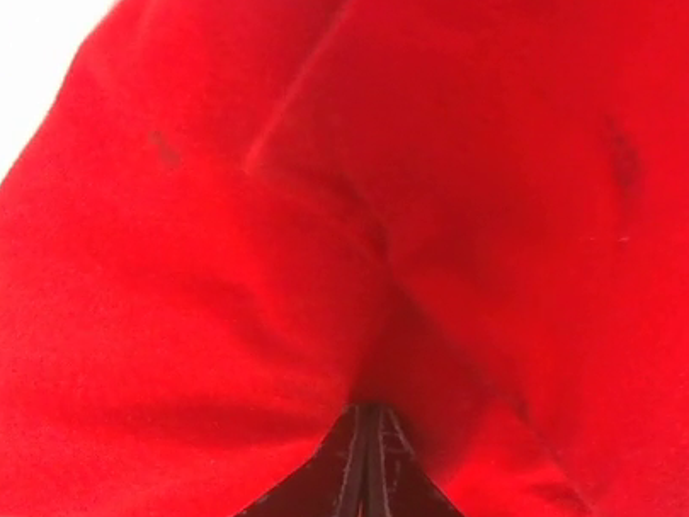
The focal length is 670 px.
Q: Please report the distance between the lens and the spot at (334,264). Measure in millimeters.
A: About 134 mm from the camera.
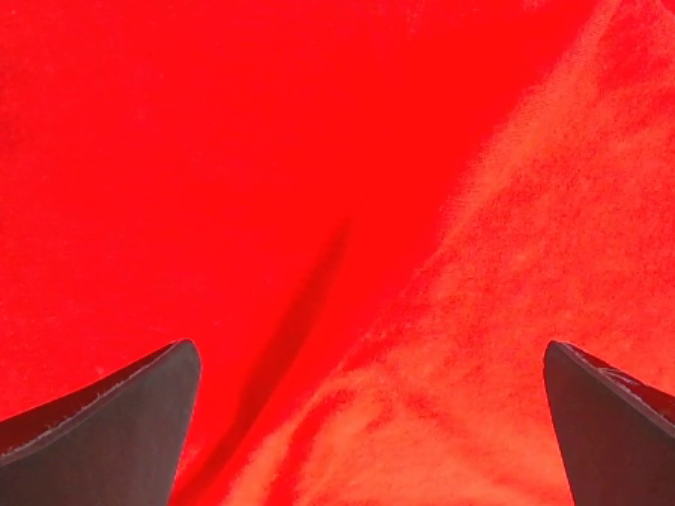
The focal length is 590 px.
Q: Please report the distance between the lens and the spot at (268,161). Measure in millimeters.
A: About 175 mm from the camera.
